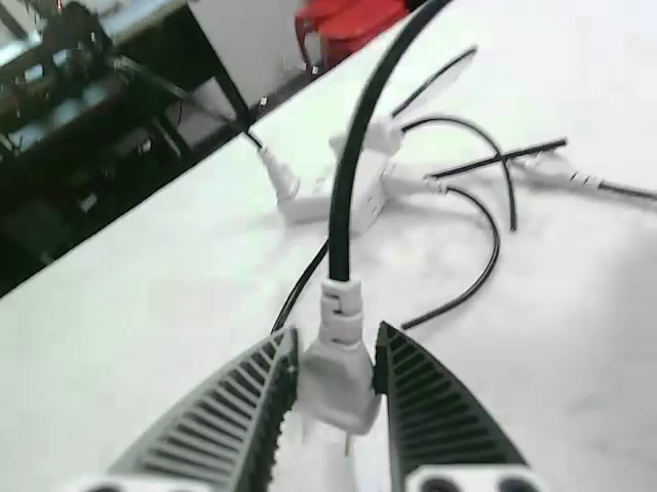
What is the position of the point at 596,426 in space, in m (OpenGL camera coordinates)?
(0.112, -0.075, -0.187)

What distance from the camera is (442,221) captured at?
0.286 m

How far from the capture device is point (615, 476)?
0.574 ft

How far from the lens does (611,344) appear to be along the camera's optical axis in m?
0.205

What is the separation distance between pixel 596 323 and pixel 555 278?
2.9cm

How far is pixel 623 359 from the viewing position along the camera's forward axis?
0.200 meters

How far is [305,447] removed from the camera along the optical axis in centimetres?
22.1

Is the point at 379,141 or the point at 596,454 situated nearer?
the point at 596,454

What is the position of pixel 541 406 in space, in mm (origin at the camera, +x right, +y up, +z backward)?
(95, -71, -199)

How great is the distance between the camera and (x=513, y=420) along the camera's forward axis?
19.9 cm

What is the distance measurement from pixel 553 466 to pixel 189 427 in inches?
6.40

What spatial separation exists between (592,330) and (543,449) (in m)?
0.060

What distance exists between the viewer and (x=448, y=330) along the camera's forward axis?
0.237 meters

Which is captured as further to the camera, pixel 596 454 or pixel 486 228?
pixel 486 228

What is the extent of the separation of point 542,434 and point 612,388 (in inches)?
1.37

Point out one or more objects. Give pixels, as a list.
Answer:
- white two-prong plug [336, 382]

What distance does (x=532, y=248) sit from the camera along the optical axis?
250 millimetres
